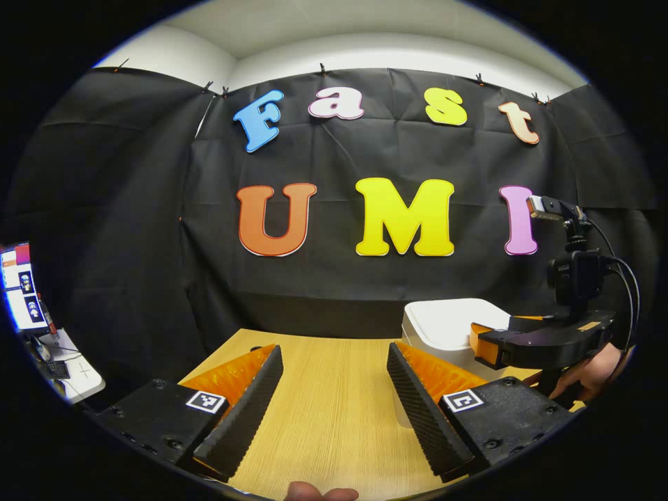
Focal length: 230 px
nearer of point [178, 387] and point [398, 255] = point [178, 387]
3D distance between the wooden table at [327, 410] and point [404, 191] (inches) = 30.1
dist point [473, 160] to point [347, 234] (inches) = 22.8
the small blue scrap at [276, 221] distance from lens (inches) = Not in view.
